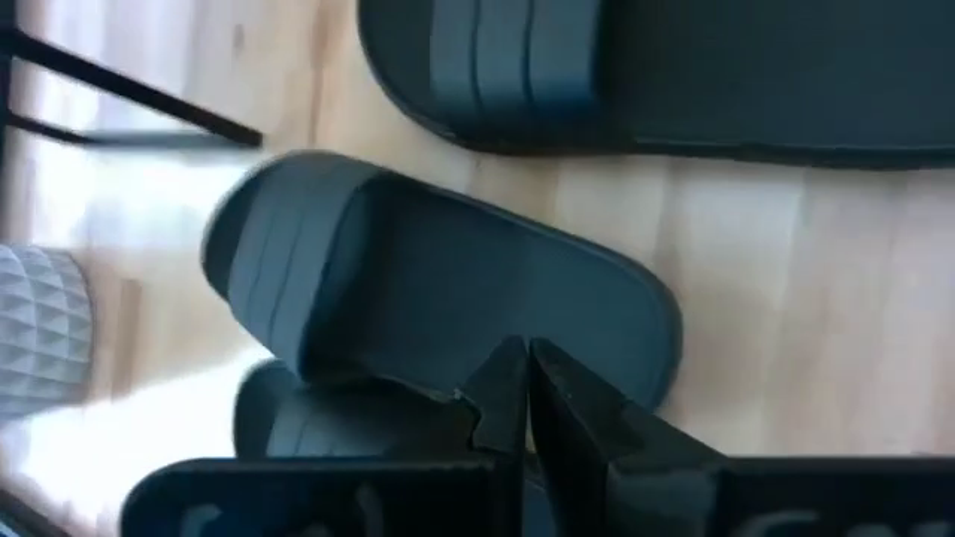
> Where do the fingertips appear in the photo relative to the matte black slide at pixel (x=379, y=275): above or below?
below
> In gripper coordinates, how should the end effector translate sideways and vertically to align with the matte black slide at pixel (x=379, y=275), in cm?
left: 5.7, then down: 2.1
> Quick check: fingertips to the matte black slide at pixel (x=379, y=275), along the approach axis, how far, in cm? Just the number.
11.0
